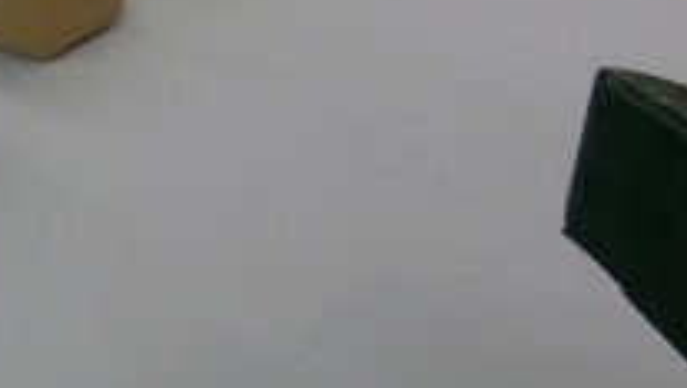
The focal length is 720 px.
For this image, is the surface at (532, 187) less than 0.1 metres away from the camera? No.
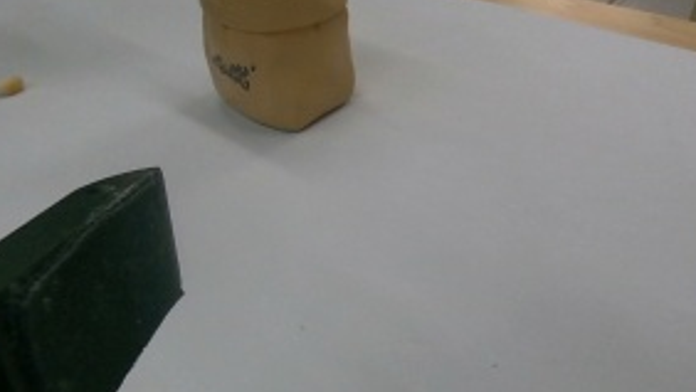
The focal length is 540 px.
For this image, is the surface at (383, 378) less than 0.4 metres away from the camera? Yes.
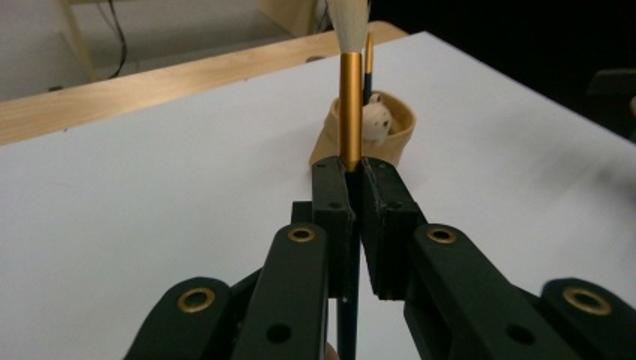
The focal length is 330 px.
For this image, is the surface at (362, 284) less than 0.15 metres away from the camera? No.
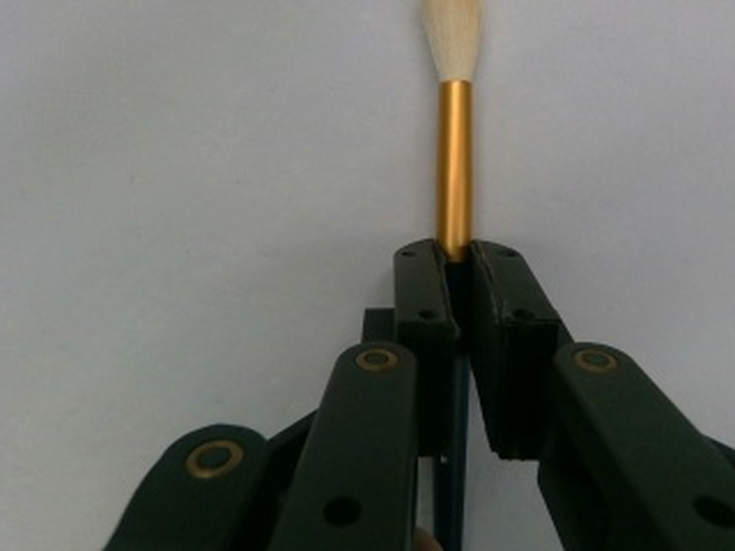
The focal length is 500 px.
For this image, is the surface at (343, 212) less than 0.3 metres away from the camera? Yes.
